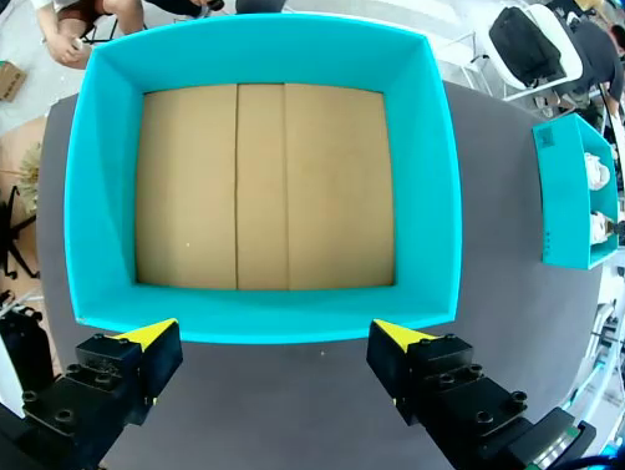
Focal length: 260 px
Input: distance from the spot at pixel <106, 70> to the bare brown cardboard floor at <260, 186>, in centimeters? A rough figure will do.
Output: Roughly 25 cm in a straight line.
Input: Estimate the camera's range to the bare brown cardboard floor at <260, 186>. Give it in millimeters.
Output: The depth is 323 mm.
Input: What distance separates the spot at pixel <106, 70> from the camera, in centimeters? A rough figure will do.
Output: Close to 19 cm.
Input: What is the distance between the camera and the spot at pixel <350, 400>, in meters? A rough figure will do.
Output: It's roughly 0.36 m from the lens.
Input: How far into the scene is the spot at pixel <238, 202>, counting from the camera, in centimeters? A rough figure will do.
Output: About 32 cm.
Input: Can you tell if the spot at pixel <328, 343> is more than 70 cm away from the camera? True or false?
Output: False
